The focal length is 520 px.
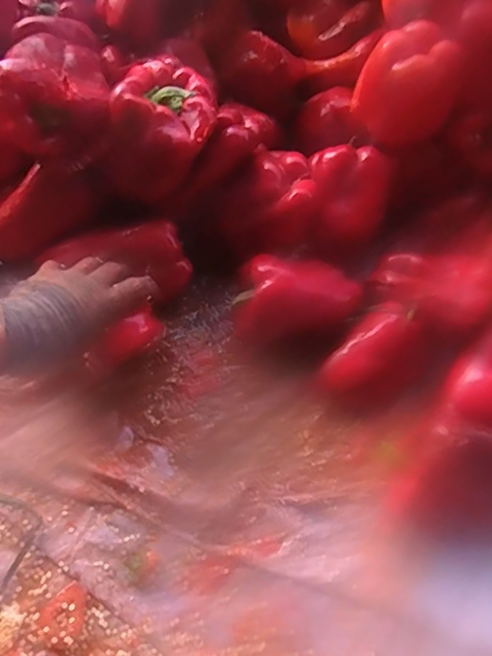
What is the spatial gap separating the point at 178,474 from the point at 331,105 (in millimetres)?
433

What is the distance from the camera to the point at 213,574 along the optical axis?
44.7 cm

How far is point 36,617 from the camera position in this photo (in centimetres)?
42.5

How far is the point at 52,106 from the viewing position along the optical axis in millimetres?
459

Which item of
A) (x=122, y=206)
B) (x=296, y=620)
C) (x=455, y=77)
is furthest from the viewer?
(x=122, y=206)

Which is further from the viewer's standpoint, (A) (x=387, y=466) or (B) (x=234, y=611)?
(A) (x=387, y=466)

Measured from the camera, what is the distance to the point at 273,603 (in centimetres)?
44.1

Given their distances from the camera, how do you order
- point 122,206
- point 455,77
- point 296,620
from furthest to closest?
point 122,206, point 455,77, point 296,620

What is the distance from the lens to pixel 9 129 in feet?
1.499

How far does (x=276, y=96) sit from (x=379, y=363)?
1.090 ft

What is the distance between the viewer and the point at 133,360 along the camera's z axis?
53.2 centimetres

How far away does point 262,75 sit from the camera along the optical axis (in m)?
0.581

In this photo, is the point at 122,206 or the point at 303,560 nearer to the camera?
the point at 303,560

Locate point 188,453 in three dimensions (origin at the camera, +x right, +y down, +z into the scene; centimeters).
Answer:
(-5.5, 12.0, 49.4)

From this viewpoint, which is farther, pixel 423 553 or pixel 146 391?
pixel 146 391

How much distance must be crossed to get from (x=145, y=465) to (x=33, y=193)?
0.917 ft

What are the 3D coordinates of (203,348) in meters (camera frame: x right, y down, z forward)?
(-0.044, 0.021, 0.541)

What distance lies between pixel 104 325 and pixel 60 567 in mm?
210

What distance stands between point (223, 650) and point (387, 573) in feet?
0.503

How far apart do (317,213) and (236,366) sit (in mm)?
177

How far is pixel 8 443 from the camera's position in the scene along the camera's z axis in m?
0.488

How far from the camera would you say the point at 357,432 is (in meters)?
0.509

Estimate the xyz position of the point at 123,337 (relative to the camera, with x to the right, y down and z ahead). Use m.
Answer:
(-0.108, 0.008, 0.457)
